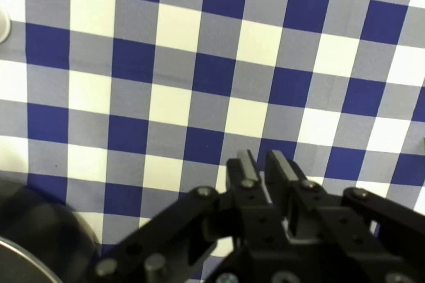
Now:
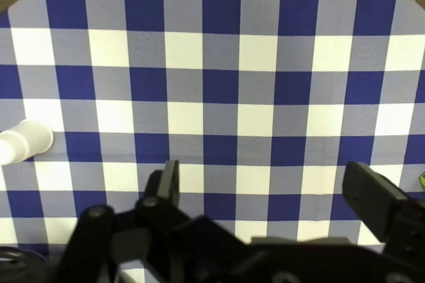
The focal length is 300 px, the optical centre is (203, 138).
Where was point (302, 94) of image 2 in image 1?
[316, 20]
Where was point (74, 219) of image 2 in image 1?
[24, 140]
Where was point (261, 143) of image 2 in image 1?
[263, 74]
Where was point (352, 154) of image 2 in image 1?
[359, 101]
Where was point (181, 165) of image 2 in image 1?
[165, 87]
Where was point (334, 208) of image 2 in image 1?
[329, 164]
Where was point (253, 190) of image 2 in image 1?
[245, 131]
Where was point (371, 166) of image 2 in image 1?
[376, 119]
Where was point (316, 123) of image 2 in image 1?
[326, 59]
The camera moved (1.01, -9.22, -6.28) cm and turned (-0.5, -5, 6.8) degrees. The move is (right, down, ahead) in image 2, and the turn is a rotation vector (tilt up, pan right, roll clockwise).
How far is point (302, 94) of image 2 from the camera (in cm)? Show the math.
In image 1: (316, 20)
Lens distortion: small
Corrected for the turn = (316, 20) rotated by (0.5, 5, -6.8) degrees = (332, -2)
Parallax in y = -2 - 94 = -96 px
Pixels from centre = -2 - 138 = -140 px
Depth = (focal length * move down - pixels from centre * move ahead) / parallax = (300 * (-9.22) - (-140) * (-6.28)) / (-96) = (-2766 - 879.2) / (-96) = -3645.2 / (-96) = 38.0 cm
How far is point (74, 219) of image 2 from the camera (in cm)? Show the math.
In image 1: (24, 140)
Lens distortion: small
Corrected for the turn = (24, 140) rotated by (0.5, 5, -6.8) degrees = (59, 156)
Parallax in y = 156 - 219 = -63 px
Pixels from centre = 156 - 138 = 18 px
Depth = (focal length * move down - pixels from centre * move ahead) / parallax = (300 * (-9.22) - 18 * (-6.28)) / (-63) = (-2766 - (-113.04)) / (-63) = -2652.96 / (-63) = 42.1 cm
